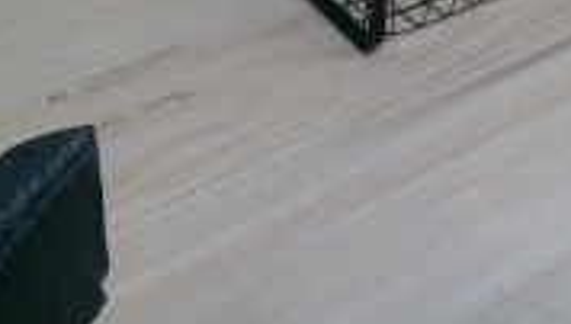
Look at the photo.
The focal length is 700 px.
Input: Which is closest to the camera between the spot at pixel <553, 222> and the spot at pixel <537, 33>?
Output: The spot at pixel <553, 222>
Input: Which is closest to the camera between the spot at pixel <33, 62> and the spot at pixel <543, 94>?
Output: The spot at pixel <543, 94>
Input: Which is closest to the camera between the spot at pixel <197, 4> and the spot at pixel <457, 62>?
Output: The spot at pixel <457, 62>
Input: the depth at the spot at pixel <434, 296>, in centimeters?
Output: 18.4 cm
Input: Next, the distance between the spot at pixel <457, 62> and the spot at pixel <537, 33>. Answer in centimeters.
Output: 3.5 cm
Input: Based on this photo, what's the distance between the spot at pixel <33, 62> and the spot at pixel <197, 4>, in centimeters?
Output: 6.8 cm
